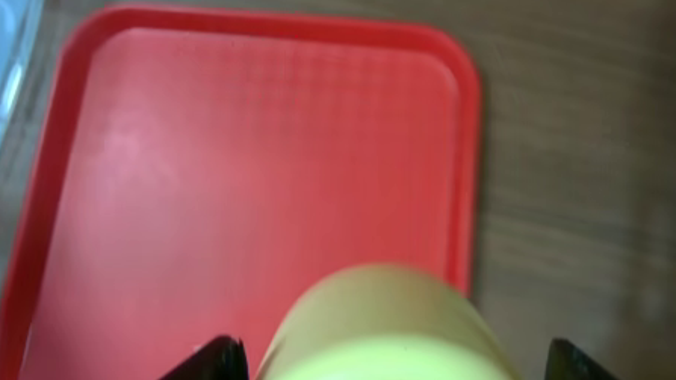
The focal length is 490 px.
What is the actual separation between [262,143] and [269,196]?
0.039m

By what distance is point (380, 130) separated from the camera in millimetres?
346

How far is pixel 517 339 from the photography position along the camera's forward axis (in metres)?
0.313

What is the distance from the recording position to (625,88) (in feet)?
1.092

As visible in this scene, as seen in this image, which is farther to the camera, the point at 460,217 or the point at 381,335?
the point at 460,217

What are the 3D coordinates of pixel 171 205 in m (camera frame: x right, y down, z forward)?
(-0.114, 0.010, 0.354)

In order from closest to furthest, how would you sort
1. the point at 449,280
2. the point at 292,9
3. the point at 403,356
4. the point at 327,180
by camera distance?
1. the point at 403,356
2. the point at 449,280
3. the point at 327,180
4. the point at 292,9

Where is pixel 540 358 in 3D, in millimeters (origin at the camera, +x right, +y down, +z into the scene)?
(133, 110, 310)

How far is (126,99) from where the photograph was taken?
0.371m

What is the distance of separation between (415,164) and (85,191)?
0.760ft

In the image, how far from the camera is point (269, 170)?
350 millimetres

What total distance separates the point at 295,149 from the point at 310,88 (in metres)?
0.046

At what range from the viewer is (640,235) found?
31.5 centimetres

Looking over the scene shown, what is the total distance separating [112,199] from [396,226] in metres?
0.199

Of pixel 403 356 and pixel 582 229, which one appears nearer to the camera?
pixel 403 356

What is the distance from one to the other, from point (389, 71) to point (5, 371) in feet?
1.062

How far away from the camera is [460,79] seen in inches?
13.33

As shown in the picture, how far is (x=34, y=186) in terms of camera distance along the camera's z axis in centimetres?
35.5

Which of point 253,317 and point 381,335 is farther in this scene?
point 253,317

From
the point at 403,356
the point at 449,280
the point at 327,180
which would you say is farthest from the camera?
the point at 327,180

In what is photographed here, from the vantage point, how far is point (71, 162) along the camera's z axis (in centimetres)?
36.7

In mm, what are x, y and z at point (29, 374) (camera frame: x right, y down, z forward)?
(-202, 121, 346)

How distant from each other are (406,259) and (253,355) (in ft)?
0.387
